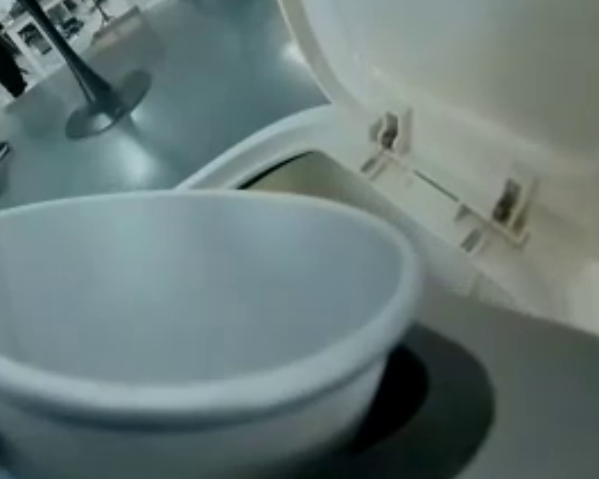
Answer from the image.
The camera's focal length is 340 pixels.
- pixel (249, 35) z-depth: 1147 mm.
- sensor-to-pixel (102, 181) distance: 900 mm.
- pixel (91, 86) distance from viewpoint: 1051 mm.
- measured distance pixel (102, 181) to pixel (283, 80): 624 mm.
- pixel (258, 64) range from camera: 1020 mm.
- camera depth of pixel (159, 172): 863 mm.
